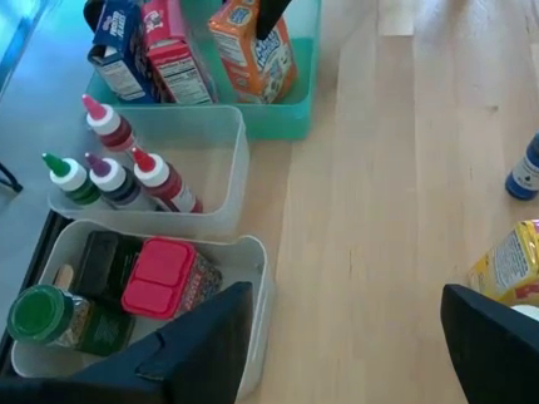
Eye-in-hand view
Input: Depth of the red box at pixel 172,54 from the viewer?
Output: around 391 mm
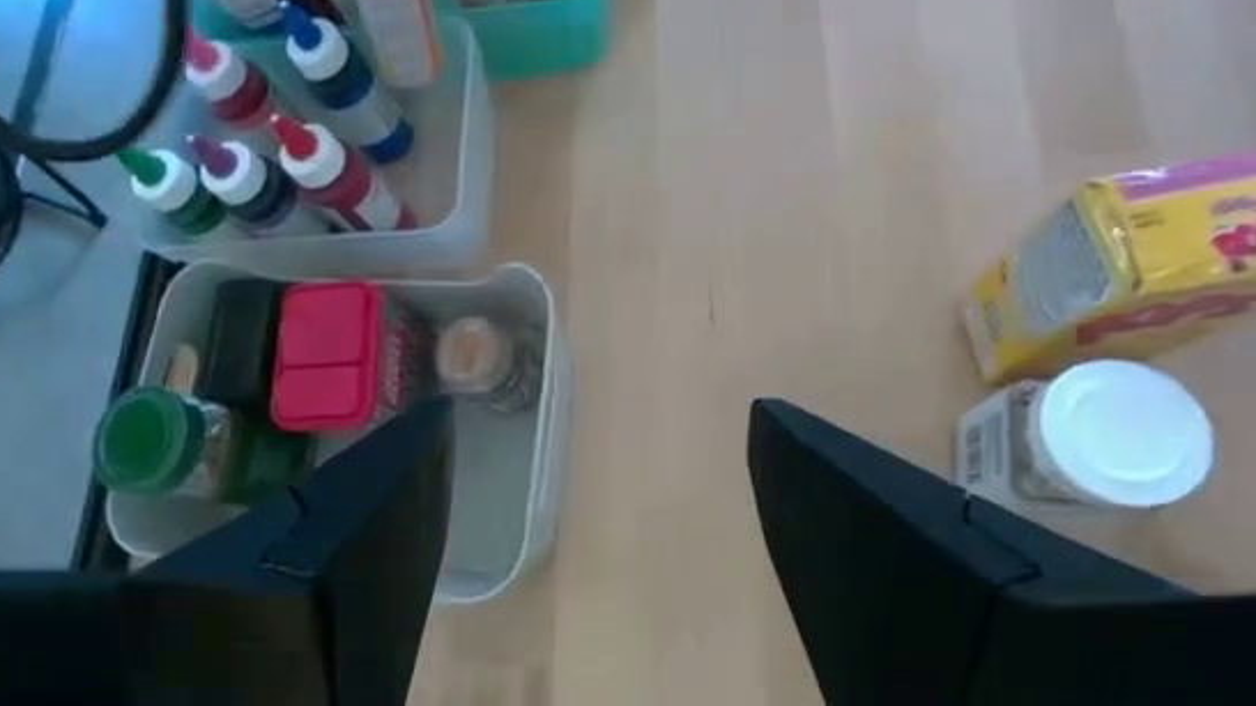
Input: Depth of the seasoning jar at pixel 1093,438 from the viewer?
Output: around 225 mm
